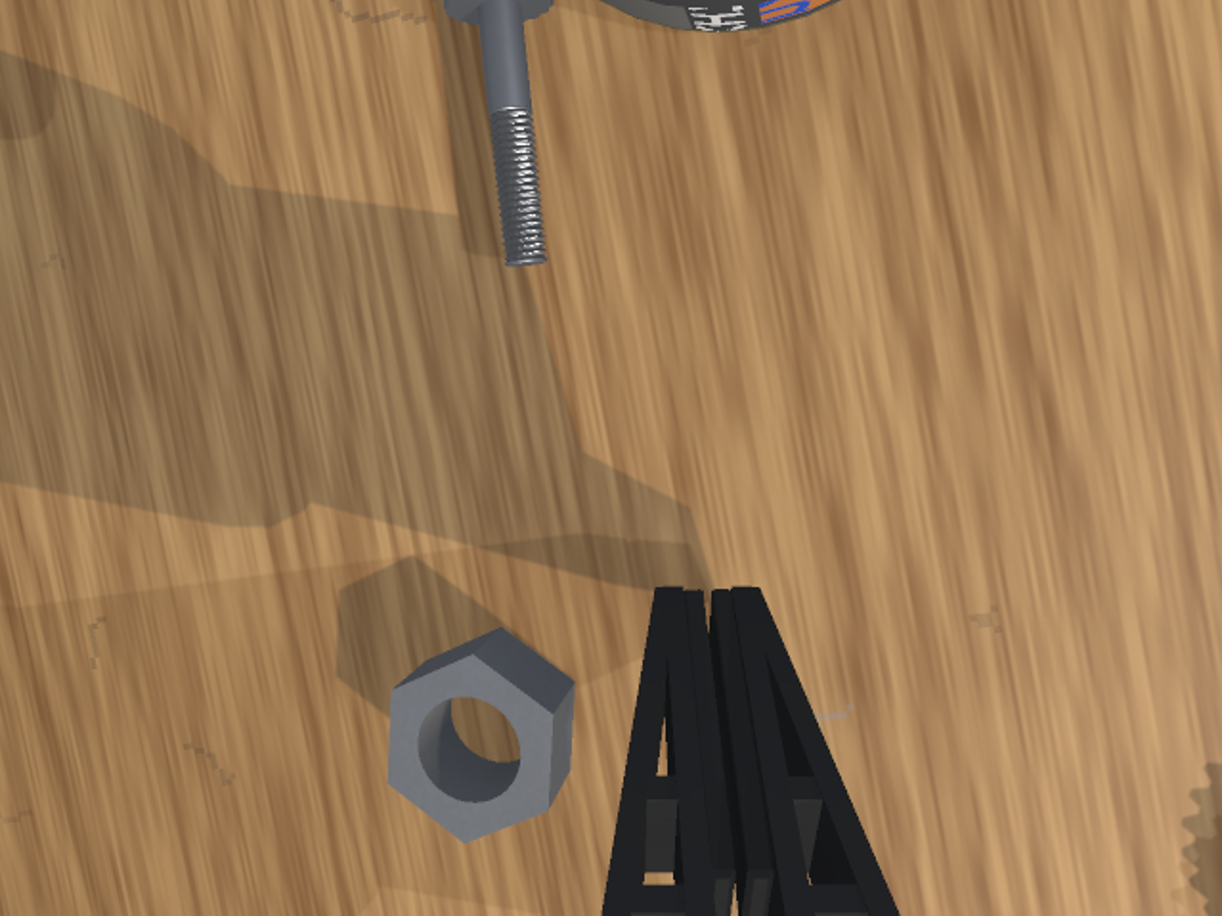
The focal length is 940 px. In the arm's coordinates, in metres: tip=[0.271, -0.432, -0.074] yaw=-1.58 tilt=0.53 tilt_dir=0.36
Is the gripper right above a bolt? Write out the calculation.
Bolt: at (500, 8)
Where the gripper would land: (711, 598)
Offset right in the image ≈ -0.023 m
Offset up in the image ≈ 0.065 m
Image right, in the arm's axes = (cos(yaw), sin(yaw)) = (cos(-1.58), sin(-1.58)) = (-0.009, -1.000)
Image up, in the arm's axes = (-sin(yaw), cos(yaw)) = (1.000, -0.009)
Move = offset right · image right + offset up · image up = -0.023 · (-0.009, -1.000) + 0.065 · (1.000, -0.009) = (0.065, 0.022) m
New position = tip + move = (0.271, -0.432) + (0.065, 0.022) = (0.336, -0.410) m
Length of the move = √(0.065² + 0.022²) = 0.069 m
Lined up (within 0.02 m)? 0.069 ≥ 0.02, so no
